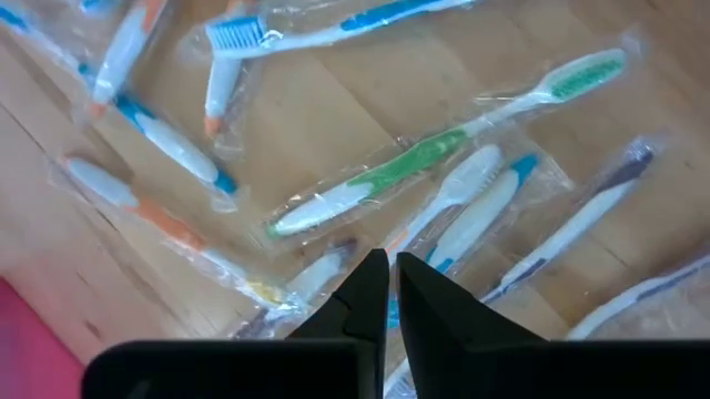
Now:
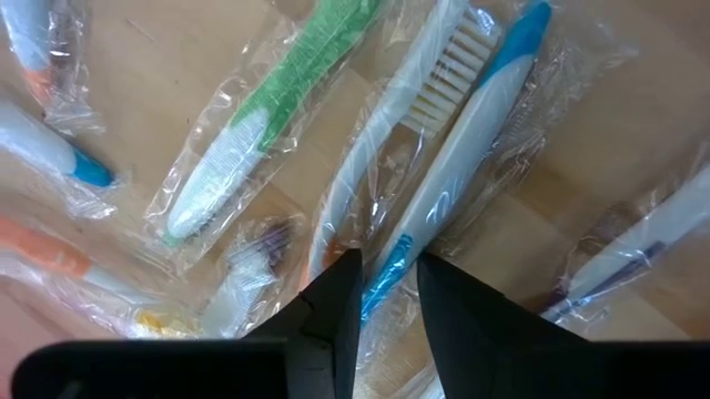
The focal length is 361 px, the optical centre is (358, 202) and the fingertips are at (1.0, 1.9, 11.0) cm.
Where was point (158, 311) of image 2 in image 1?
[253, 281]
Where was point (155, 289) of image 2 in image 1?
[251, 265]
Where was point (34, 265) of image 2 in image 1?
[172, 240]
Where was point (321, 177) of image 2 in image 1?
[390, 222]
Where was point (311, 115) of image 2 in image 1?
[397, 192]
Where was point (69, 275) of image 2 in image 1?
[190, 246]
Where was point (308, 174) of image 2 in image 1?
[381, 220]
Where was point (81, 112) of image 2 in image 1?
[233, 147]
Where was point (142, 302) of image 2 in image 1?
[242, 270]
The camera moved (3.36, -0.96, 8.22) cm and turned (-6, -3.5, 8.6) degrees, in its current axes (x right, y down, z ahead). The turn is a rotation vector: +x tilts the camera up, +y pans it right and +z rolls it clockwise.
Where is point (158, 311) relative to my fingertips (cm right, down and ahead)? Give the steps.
Same point in image 1: (253, 281)
Lens distortion: small
With the camera's turn undone = (253, 281) rotated by (6, 3.5, -8.6) degrees = (288, 254)
Disparity in x = 288 − 158 = 130 px
Pixels from centre = 288 − 358 = -70 px
Depth = (focal length × move right − pixels from centre × move ahead) / disparity = (361 × 3.36 − (-70) × 8.22) / 130 = (1212.96 − (-575.4)) / 130 = 1788.36 / 130 = 13.8 cm
Right of the camera = (x − centre x) × depth / focal length = (158 − 358) × 13.8 / 361 = -7.6 cm
Down from the camera = (y − centre y) × depth / focal length = (311 − 202) × 13.8 / 361 = 4.2 cm
From the fingertips = (right, down, depth) − fingertips = (-7.6, 4.2, 13.8) − (1.0, 1.9, 11.0) = (-8.6, 2.3, 2.8) cm
Between the fingers? no
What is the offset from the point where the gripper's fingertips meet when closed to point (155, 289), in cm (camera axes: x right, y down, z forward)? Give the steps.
Same point in image 1: (251, 265)
Lens distortion: small
With the camera's turn undone = (251, 265) rotated by (6, 3.5, -8.6) degrees = (283, 239)
Disparity in x = 283 − 155 = 128 px
Pixels from centre = 283 − 358 = -75 px
Depth = (focal length × move right − pixels from centre × move ahead) / disparity = (361 × 3.36 − (-75) × 8.22) / 128 = (1212.96 − (-616.5)) / 128 = 1829.46 / 128 = 14.3 cm
Right of the camera = (x − centre x) × depth / focal length = (155 − 358) × 14.3 / 361 = -8.0 cm
Down from the camera = (y − centre y) × depth / focal length = (289 − 202) × 14.3 / 361 = 3.4 cm
From the fingertips = (right, down, depth) − fingertips = (-8.0, 3.4, 14.3) − (1.0, 1.9, 11.0) = (-9.0, 1.5, 3.3) cm
Between the fingers? no
